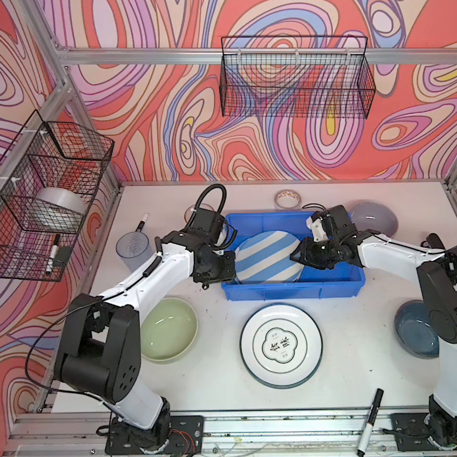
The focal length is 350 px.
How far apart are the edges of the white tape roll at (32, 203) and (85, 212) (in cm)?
9.9
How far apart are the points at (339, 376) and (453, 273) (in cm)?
39.4
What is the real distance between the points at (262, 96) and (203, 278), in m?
0.568
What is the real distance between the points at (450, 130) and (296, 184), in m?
0.530
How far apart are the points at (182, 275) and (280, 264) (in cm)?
41.2
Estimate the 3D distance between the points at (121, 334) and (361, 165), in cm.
100.0
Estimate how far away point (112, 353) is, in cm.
44.6
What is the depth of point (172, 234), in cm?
66.1
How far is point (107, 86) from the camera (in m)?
0.999
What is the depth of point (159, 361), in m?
0.799
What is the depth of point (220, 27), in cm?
90.0
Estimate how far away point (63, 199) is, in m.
0.752
